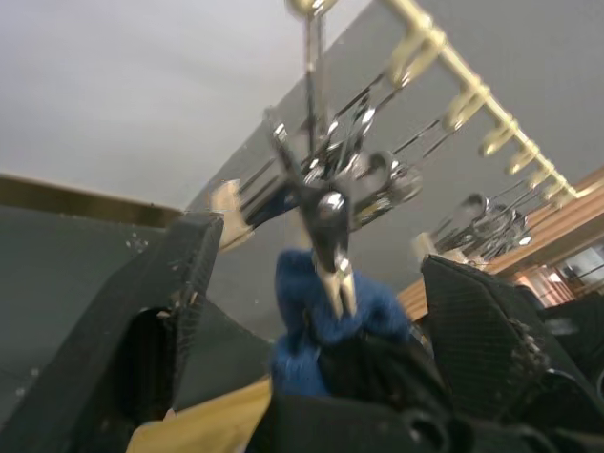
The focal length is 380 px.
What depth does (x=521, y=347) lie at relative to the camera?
0.223 feet

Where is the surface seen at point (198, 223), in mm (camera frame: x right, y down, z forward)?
(-24, -1, 86)

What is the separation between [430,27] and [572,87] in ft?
1.884

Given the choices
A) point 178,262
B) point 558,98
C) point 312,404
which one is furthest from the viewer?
point 558,98

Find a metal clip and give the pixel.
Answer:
(324, 232)

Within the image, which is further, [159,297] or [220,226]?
[220,226]

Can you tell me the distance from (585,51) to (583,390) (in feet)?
2.368

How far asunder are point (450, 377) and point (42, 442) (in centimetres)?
7.6

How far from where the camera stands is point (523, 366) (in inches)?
2.62

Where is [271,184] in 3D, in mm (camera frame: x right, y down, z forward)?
(-11, -15, 131)

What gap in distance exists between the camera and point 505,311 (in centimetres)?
7.4

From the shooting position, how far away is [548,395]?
6.4cm

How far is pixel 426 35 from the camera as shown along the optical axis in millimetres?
182

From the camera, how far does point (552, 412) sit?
0.064 m

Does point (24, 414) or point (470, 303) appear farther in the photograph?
point (470, 303)

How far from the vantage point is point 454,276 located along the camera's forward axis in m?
0.093

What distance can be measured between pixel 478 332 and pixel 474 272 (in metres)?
0.016

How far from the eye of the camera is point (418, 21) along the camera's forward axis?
0.184 metres
